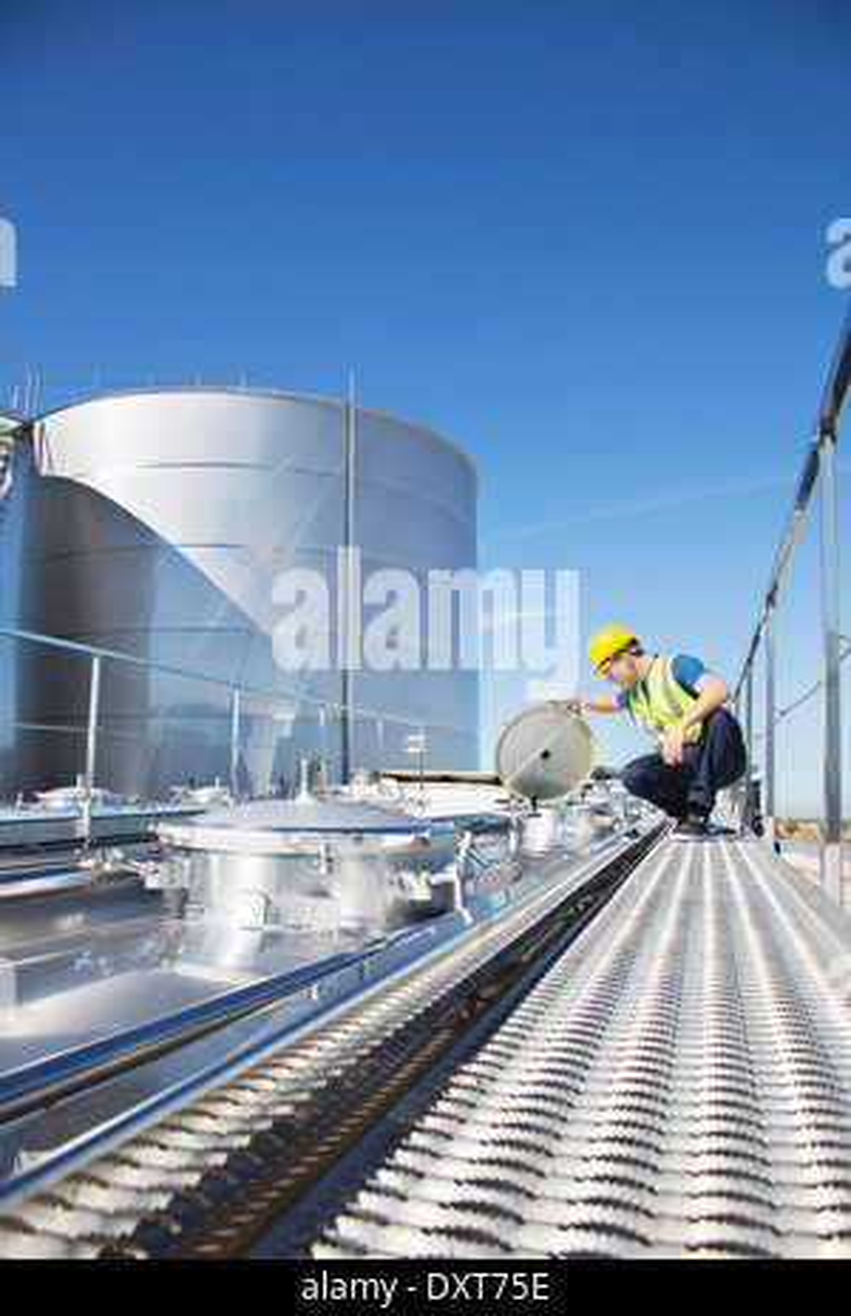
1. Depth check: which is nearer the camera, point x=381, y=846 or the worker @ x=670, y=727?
point x=381, y=846
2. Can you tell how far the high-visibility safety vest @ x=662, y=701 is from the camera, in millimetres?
roughly 4732 millimetres
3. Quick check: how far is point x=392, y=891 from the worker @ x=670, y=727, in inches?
roughly 78.2 inches
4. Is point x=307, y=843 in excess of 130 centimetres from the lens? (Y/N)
Y
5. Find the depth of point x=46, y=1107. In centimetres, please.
roughly 171.7 centimetres
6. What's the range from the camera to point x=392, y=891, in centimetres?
roughly 337.2 centimetres
